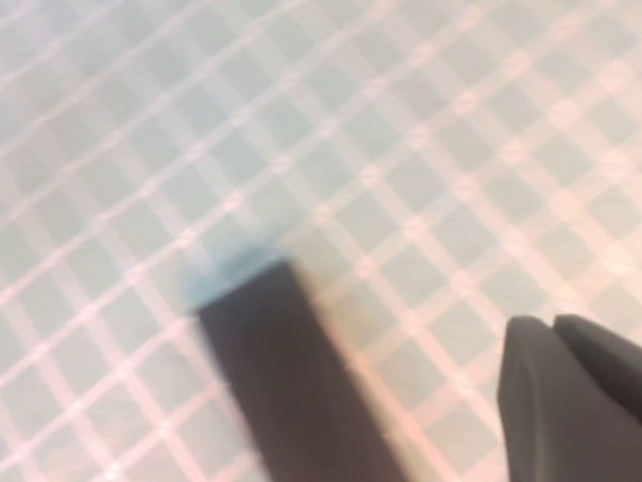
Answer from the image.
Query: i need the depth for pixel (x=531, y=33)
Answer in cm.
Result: 44.6 centimetres
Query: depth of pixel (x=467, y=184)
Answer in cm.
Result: 42.4 centimetres
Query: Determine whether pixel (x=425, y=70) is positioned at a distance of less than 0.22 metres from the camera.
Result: No
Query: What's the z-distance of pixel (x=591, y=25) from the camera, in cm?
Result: 44.2 centimetres
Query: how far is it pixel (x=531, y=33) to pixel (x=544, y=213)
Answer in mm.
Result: 137 millimetres
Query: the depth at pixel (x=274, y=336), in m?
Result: 0.365 metres
